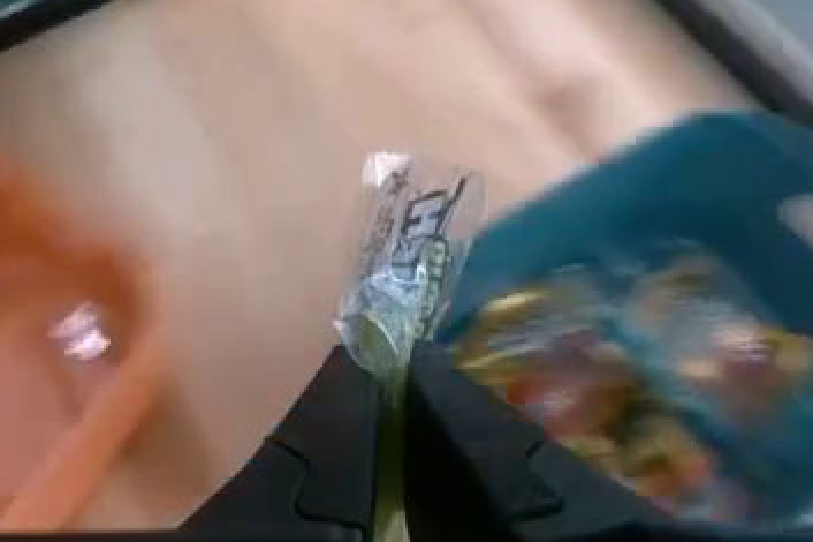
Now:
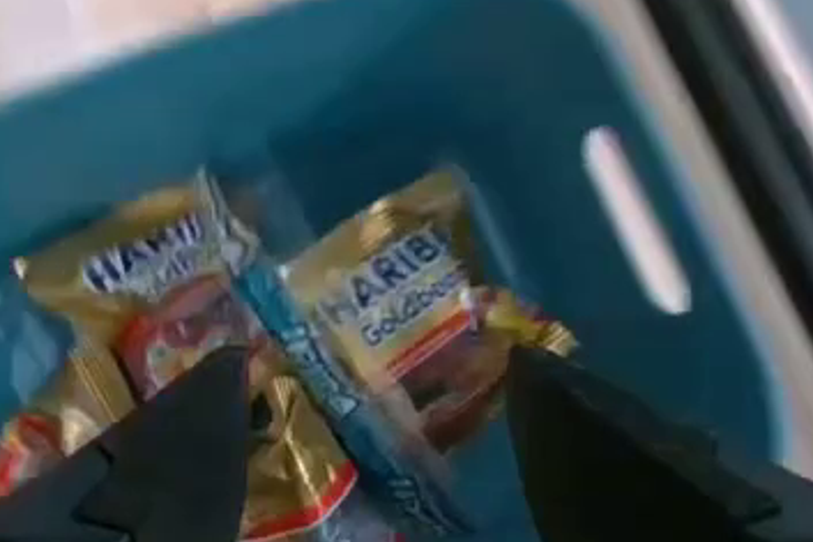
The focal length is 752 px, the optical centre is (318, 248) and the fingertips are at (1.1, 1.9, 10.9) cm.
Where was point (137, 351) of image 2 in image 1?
[534, 397]
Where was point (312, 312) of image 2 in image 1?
[654, 343]
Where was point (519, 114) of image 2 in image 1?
[731, 203]
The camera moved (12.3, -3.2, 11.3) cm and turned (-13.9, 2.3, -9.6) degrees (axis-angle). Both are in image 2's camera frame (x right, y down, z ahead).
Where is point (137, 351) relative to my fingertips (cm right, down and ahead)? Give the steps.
Match in image 1: (534, 397)
Lens distortion: small
With the camera's turn undone = (534, 397) rotated by (13.9, -2.3, 9.6) degrees = (485, 243)
Shift in x = 485 − 137 = 348 px
Pixels from centre = 485 − 318 = 167 px
Depth = (focal length × move right − pixels from centre × move ahead) ÷ shift = (752 × 12.3 − 167 × 11.3) ÷ 348 = (9249.6 − 1887.1) ÷ 348 = 7362.5 ÷ 348 = 21.2 cm
Right of the camera = (x − centre x) × depth ÷ focal length = (137 − 318) × 21.2 ÷ 752 = -5.1 cm
Down from the camera = (y − centre y) × depth ÷ focal length = (351 − 248) × 21.2 ÷ 752 = 2.9 cm
Offset = (right, down, depth) − fingertips = (-5.1, 2.9, 21.2) − (1.1, 1.9, 10.9) = (-6.2, 1.0, 10.3) cm
Between the fingers? no
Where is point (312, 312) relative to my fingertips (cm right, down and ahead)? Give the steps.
Match in image 1: (654, 343)
Lens distortion: small
With the camera's turn undone = (654, 343) rotated by (13.9, -2.3, 9.6) degrees = (611, 211)
Shift in x = 611 − 312 = 299 px
Pixels from centre = 611 − 318 = 293 px
Depth = (focal length × move right − pixels from centre × move ahead) ÷ shift = (752 × 12.3 − 293 × 11.3) ÷ 299 = (9249.6 − 3310.9) ÷ 299 = 5938.7 ÷ 299 = 19.9 cm
Right of the camera = (x − centre x) × depth ÷ focal length = (312 − 318) × 19.9 ÷ 752 = -0.2 cm
Down from the camera = (y − centre y) × depth ÷ focal length = (312 − 248) × 19.9 ÷ 752 = 1.7 cm
Offset = (right, down, depth) − fingertips = (-0.2, 1.7, 19.9) − (1.1, 1.9, 10.9) = (-1.3, -0.2, 9.0) cm
Between the fingers? no
